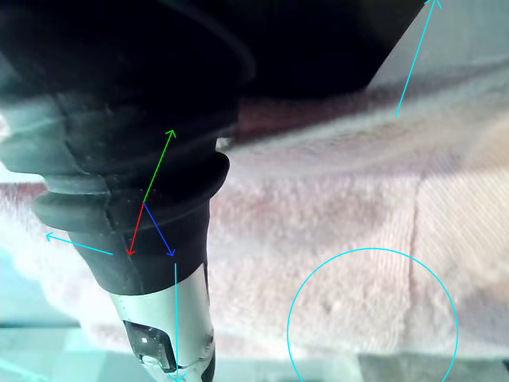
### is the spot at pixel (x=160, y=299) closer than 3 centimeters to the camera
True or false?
False.

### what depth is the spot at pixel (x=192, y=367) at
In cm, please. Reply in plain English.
Depth: 8.1 centimeters.

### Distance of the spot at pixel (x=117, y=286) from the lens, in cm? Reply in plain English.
It's about 6.2 centimeters away.

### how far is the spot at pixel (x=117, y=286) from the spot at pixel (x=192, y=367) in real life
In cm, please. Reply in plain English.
Around 4.1 centimeters.

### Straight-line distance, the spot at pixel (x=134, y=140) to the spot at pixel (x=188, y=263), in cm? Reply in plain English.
Straight line: 3.3 centimeters.

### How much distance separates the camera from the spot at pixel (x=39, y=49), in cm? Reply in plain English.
3.6 centimeters.

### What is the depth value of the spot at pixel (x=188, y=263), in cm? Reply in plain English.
Estimated at 6.5 centimeters.

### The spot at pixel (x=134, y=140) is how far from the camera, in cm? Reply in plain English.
Its depth is about 5.1 centimeters.

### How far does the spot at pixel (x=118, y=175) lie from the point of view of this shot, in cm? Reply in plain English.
About 5.4 centimeters.

